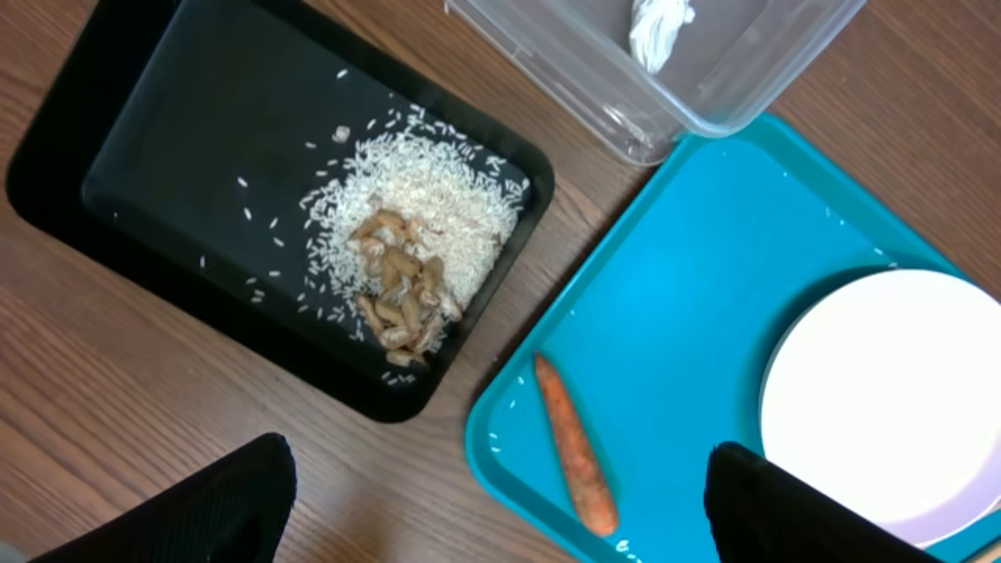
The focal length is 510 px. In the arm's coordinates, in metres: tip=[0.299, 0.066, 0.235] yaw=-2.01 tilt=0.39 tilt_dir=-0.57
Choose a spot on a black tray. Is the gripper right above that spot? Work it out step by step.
Black tray: at (227, 93)
Where the gripper would land: (481, 313)
Offset right in the image ≈ -0.160 m
Offset up in the image ≈ 0.136 m
Image right, in the arm's axes = (cos(yaw), sin(yaw)) = (cos(-2.01), sin(-2.01)) = (-0.425, -0.905)
Image up, in the arm's axes = (-sin(yaw), cos(yaw)) = (0.905, -0.425)
Move = offset right × image right + offset up × image up = -0.160 × (-0.425, -0.905) + 0.136 × (0.905, -0.425) = (0.191, 0.087) m
New position = tip + move = (0.299, 0.066) + (0.191, 0.087) = (0.490, 0.153) m
Distance to move = √(0.191² + 0.087²) = 0.210 m
Lined up (within 0.02 m)? 0.210 ≥ 0.02, so no
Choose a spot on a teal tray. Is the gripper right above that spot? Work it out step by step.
Teal tray: at (753, 229)
Where the gripper would land: (481, 313)
Offset right in the image ≈ 0.181 m
Offset up in the image ≈ 0.055 m
Image right, in the arm's axes = (cos(yaw), sin(yaw)) = (cos(-2.01), sin(-2.01)) = (-0.425, -0.905)
Image up, in the arm's axes = (-sin(yaw), cos(yaw)) = (0.905, -0.425)
Move = offset right × image right + offset up × image up = 0.181 × (-0.425, -0.905) + 0.055 × (0.905, -0.425) = (-0.027, -0.187) m
New position = tip + move = (0.299, 0.066) + (-0.027, -0.187) = (0.272, -0.121) m
Distance to move = √((-0.027)² + (-0.187)²) = 0.189 m
Lined up (within 0.02 m)? 0.189 ≥ 0.02, so no
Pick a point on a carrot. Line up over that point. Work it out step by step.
Carrot: at (582, 469)
Where the gripper would land: (481, 313)
Offset right in the image ≈ 0.066 m
Offset up in the image ≈ -0.100 m
Image right, in the arm's axes = (cos(yaw), sin(yaw)) = (cos(-2.01), sin(-2.01)) = (-0.425, -0.905)
Image up, in the arm's axes = (-sin(yaw), cos(yaw)) = (0.905, -0.425)
Move = offset right × image right + offset up × image up = 0.066 × (-0.425, -0.905) + (-0.100) × (0.905, -0.425) = (-0.119, -0.017) m
New position = tip + move = (0.299, 0.066) + (-0.119, -0.017) = (0.180, 0.049) m
Distance to move = √((-0.119)² + (-0.017)²) = 0.120 m
Lined up before the move (within 0.02 m)? 0.120 ≥ 0.02, so no
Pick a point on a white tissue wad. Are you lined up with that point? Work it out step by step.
White tissue wad: at (654, 30)
Where the gripper would land: (481, 313)
Offset right in the image ≈ 0.101 m
Offset up in the image ≈ 0.170 m
Image right, in the arm's axes = (cos(yaw), sin(yaw)) = (cos(-2.01), sin(-2.01)) = (-0.425, -0.905)
Image up, in the arm's axes = (-sin(yaw), cos(yaw)) = (0.905, -0.425)
Move = offset right × image right + offset up × image up = 0.101 × (-0.425, -0.905) + 0.170 × (0.905, -0.425) = (0.111, -0.164) m
New position = tip + move = (0.299, 0.066) + (0.111, -0.164) = (0.410, -0.098) m
Distance to move = √(0.111² + (-0.164)²) = 0.198 m
Lined up (within 0.02 m)? 0.198 ≥ 0.02, so no
